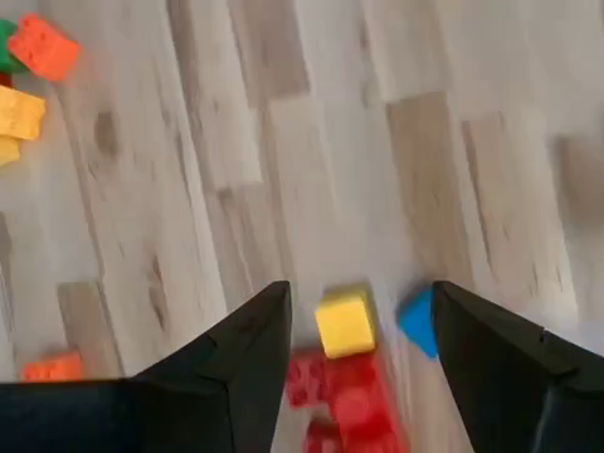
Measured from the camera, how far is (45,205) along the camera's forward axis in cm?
31.8

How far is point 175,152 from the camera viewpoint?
0.293 m

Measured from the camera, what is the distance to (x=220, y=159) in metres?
0.286

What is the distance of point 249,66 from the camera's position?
0.278 m

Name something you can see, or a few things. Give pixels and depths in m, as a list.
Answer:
- yellow cube (345, 324): 0.241 m

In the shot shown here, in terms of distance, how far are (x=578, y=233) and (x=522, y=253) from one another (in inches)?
1.34

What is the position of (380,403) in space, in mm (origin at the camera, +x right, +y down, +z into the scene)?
(44, 97, 222)

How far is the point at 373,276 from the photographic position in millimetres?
265

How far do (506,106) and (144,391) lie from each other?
0.264 meters

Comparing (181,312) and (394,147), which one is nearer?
(394,147)

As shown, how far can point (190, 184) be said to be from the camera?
11.47 inches

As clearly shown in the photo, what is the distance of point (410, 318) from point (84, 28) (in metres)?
0.304

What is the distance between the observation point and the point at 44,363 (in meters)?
0.304

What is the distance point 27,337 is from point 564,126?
409 mm

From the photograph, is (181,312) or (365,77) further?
(181,312)

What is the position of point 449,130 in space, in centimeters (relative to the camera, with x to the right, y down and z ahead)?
(9.3, -6.1, 25.1)

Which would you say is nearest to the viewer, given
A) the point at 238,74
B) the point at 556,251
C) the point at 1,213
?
the point at 556,251

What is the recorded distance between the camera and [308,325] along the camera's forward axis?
0.906 feet
